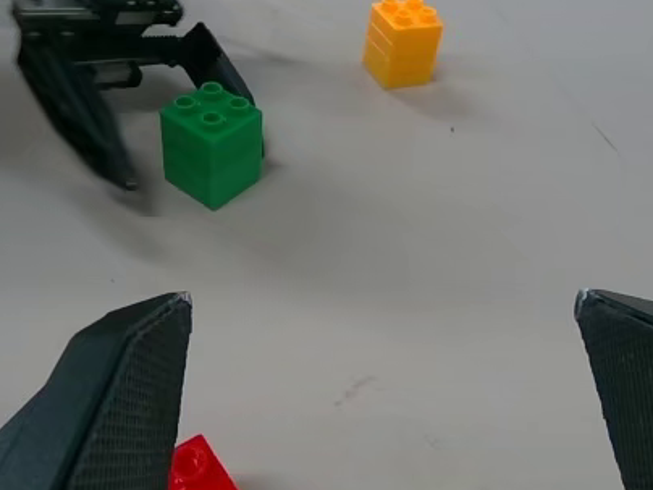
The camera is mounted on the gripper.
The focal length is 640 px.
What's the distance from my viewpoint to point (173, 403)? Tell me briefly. The picture puts point (173, 403) at a depth of 9.2 centimetres.
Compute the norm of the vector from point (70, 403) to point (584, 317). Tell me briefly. The straight-line distance between point (70, 403) and point (584, 317) is 7.6 centimetres.
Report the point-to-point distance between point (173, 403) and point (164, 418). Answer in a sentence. The segment joining point (173, 403) and point (164, 418) has a length of 0.5 centimetres.
